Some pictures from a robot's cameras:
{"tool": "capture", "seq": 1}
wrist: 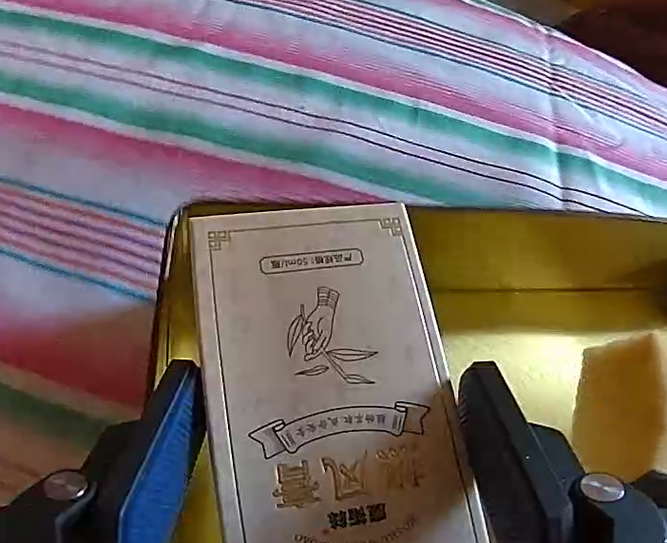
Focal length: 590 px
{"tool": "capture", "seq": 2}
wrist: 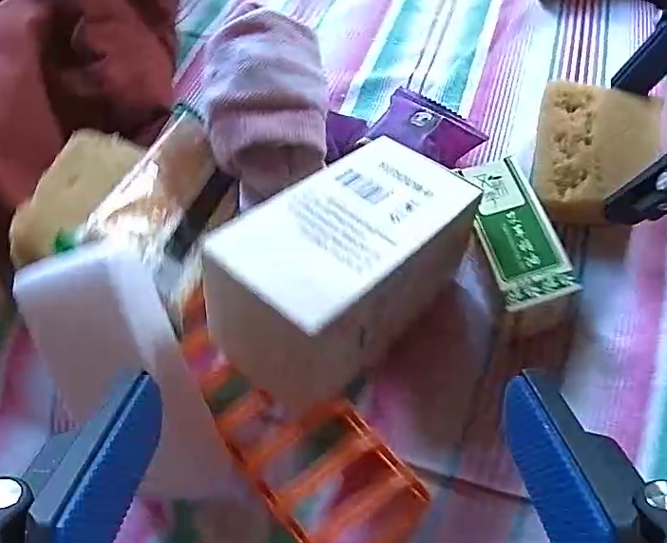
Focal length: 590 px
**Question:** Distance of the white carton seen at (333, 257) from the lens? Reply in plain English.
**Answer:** Around 18.8 centimetres.

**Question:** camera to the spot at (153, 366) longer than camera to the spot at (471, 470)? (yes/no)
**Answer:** No.

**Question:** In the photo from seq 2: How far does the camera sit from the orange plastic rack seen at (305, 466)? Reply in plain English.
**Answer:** I'd say 21.7 centimetres.

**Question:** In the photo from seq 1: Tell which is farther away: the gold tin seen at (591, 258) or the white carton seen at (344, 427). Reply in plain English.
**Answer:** It would be the gold tin.

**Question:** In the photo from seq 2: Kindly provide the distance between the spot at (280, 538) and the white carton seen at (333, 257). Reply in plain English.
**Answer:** My estimate is 11.5 centimetres.

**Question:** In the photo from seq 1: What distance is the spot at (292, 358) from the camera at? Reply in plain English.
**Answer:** Approximately 11.5 centimetres.

